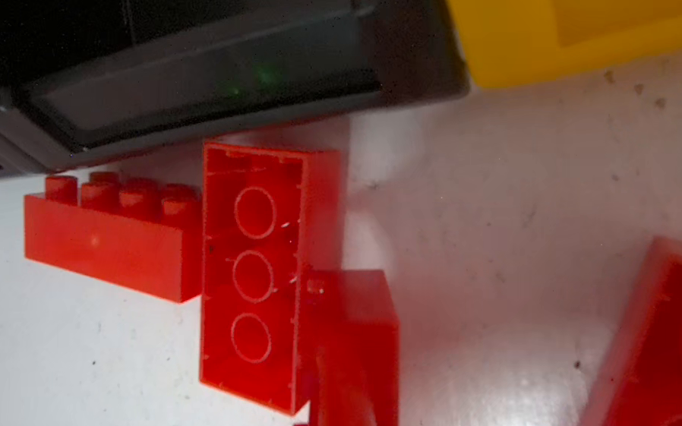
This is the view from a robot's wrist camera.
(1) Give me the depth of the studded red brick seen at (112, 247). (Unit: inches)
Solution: 6in
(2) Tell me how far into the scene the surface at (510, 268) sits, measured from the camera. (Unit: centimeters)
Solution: 13cm
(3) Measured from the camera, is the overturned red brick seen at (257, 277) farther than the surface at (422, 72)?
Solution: Yes
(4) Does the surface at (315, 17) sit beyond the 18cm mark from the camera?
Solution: No
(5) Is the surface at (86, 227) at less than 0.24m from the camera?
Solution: Yes
